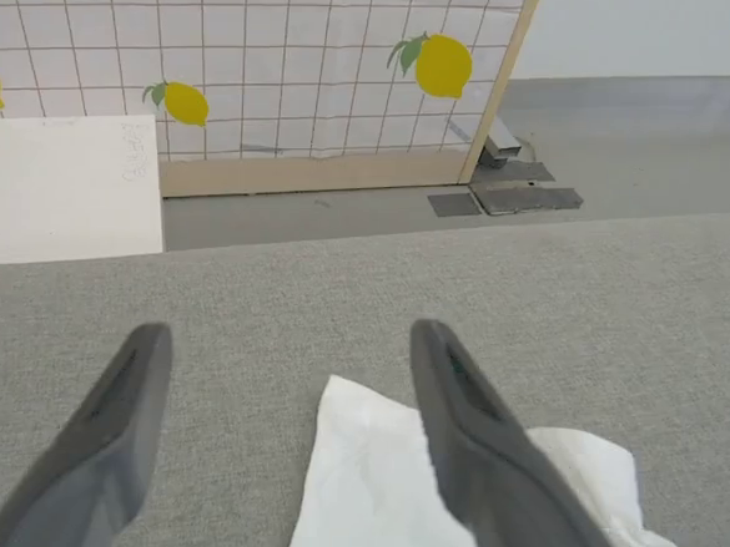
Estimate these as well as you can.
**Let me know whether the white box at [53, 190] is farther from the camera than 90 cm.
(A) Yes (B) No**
(B)

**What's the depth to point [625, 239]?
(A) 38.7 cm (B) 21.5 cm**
(A)

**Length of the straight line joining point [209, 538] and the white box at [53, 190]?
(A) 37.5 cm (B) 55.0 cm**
(B)

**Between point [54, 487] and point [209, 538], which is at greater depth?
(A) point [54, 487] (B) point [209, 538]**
(B)

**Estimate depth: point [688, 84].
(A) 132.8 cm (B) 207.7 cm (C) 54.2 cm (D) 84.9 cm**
(A)

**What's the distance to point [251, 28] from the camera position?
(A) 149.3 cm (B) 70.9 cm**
(B)

